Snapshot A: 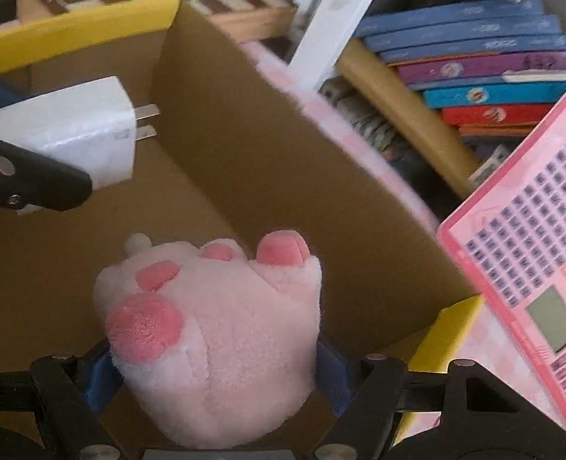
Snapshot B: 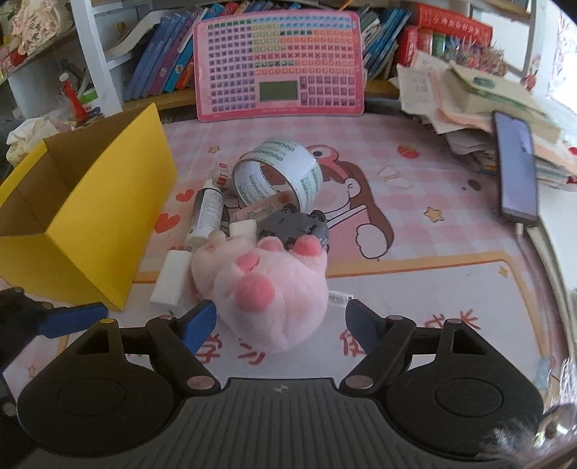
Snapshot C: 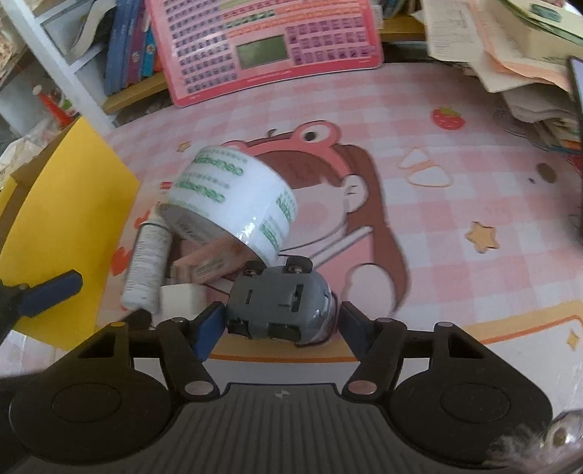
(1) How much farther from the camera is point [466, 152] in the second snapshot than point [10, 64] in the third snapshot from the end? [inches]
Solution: 6.5
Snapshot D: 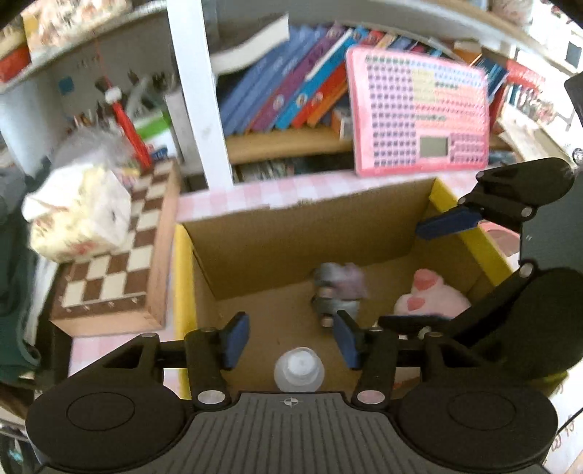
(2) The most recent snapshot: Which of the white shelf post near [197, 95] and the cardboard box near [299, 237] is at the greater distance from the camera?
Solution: white shelf post
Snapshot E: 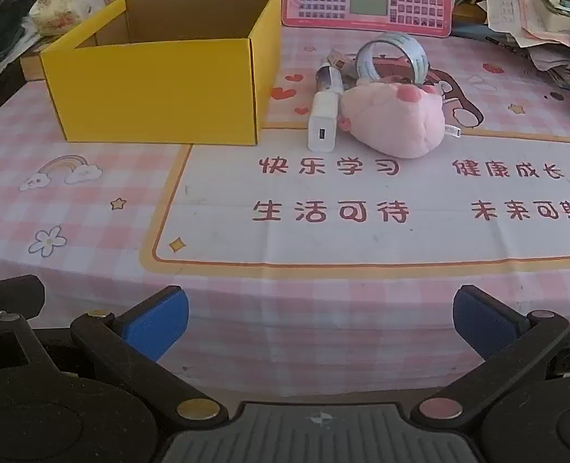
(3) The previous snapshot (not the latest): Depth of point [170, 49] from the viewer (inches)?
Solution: 16.7
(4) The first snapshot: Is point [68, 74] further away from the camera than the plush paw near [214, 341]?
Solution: yes
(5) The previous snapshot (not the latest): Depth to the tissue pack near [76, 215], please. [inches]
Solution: 8.9
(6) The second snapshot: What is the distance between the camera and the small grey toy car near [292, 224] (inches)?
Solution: 9.0
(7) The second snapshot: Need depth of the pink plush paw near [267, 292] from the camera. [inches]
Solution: 5.9
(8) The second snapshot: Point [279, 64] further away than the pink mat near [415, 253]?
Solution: yes
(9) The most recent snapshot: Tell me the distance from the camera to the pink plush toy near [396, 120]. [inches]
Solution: 14.3
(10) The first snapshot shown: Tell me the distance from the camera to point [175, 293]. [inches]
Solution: 4.6
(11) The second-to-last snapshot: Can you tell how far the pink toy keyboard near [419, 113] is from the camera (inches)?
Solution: 15.1
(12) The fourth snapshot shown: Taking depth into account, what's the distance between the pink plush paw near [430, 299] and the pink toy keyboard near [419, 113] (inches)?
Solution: 13.5
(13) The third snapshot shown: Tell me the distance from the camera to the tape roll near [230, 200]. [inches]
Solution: 5.8
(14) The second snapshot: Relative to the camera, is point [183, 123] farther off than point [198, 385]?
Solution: yes
